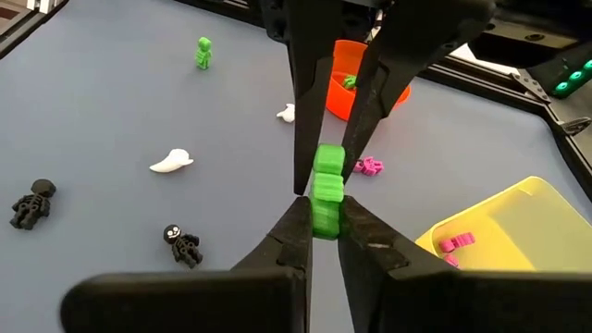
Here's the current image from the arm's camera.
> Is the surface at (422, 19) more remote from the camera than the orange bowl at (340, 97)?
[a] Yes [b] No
b
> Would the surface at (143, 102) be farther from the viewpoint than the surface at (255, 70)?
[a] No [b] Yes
a
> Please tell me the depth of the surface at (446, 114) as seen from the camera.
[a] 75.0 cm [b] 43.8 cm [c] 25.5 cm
b
